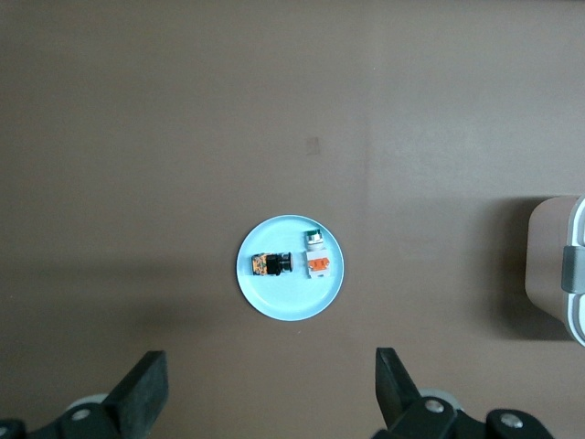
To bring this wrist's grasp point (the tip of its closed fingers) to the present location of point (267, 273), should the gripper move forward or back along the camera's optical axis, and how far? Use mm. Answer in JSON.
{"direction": "forward", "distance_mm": 454}

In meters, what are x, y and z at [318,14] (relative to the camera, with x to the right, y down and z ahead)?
(0.039, -0.356, 0.598)

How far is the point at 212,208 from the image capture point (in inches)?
24.53

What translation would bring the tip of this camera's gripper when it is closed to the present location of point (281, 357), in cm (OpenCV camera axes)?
(-1.4, 18.0, 47.6)

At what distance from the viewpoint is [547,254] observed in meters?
0.540

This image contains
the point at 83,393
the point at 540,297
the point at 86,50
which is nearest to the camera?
the point at 540,297

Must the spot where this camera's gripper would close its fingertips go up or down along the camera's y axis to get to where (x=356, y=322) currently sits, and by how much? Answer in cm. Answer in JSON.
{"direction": "down", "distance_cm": 11.5}

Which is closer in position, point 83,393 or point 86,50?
point 86,50

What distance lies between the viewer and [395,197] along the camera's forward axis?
61.9cm

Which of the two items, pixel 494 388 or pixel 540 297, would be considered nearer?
pixel 540 297

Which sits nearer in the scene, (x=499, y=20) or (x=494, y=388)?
(x=499, y=20)

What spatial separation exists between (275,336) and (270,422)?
0.166 m

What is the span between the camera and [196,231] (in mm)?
626

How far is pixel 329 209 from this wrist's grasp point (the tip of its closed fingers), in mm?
471

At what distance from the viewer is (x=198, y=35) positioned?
0.602 meters

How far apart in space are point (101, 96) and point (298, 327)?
53.3 centimetres

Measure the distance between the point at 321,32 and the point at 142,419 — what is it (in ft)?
2.053

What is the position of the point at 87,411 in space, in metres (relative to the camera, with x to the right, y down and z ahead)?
(-0.062, 0.056, 0.104)

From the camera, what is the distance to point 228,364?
2.107 ft

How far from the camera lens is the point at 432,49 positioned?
0.601 metres

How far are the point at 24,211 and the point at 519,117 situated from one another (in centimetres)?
88.7

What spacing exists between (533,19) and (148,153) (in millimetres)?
697

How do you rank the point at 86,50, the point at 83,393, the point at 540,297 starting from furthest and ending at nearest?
the point at 83,393 → the point at 86,50 → the point at 540,297

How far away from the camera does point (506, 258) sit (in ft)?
2.047

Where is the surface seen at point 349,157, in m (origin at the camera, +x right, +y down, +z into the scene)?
(0.094, -0.114, 0.615)

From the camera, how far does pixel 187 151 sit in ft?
2.022

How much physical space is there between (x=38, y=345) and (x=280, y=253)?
475 millimetres
